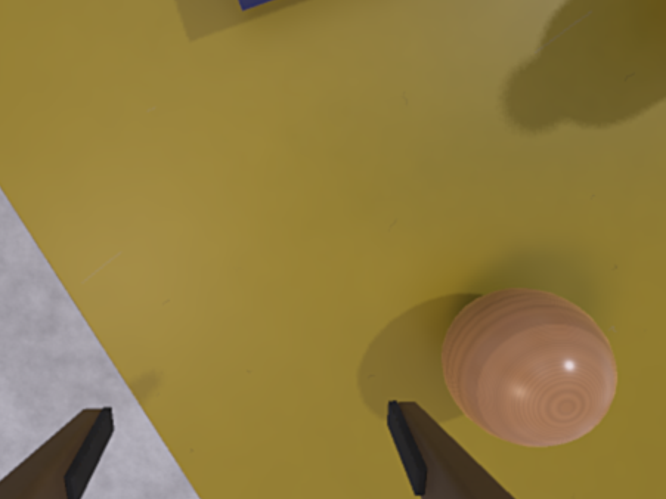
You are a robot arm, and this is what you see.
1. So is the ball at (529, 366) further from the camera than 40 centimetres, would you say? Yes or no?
no
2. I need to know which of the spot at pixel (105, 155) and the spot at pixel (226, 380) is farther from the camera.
the spot at pixel (226, 380)
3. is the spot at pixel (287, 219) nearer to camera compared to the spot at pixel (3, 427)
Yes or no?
yes
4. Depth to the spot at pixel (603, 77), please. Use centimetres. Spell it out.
twenty-two centimetres
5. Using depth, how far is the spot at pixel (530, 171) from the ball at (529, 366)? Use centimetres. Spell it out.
nine centimetres
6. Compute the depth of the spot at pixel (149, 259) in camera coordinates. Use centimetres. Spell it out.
twenty-two centimetres
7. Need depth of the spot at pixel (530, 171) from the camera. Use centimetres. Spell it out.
twenty-three centimetres
